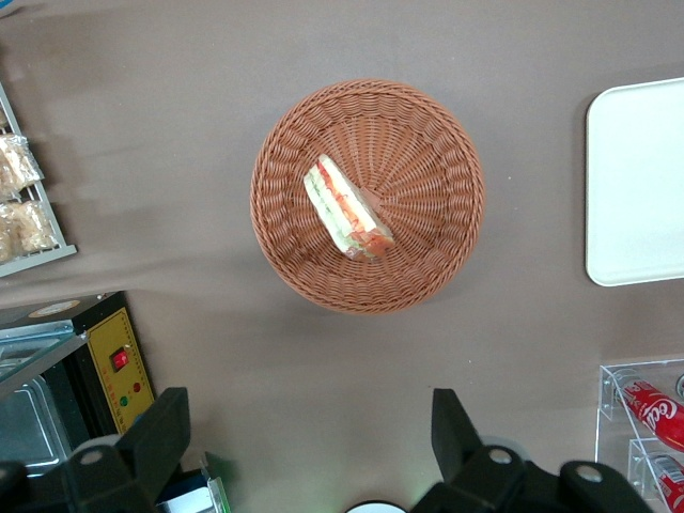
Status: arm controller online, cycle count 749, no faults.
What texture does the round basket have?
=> The round basket has a woven, wicker-like texture.
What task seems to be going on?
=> The robot seems to be moving packaged food, either into or out of a container on the table.
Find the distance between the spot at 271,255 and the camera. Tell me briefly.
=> Roughly 54.0 cm.
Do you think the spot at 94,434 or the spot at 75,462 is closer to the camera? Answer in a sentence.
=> The spot at 75,462 is the nearer one.
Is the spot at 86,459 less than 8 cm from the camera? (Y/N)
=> N
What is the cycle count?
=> The cycle count is 749.
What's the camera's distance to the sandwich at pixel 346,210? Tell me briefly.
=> Depth: 47.1 cm.
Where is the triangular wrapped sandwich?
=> The triangular wrapped sandwich is in the round basket.
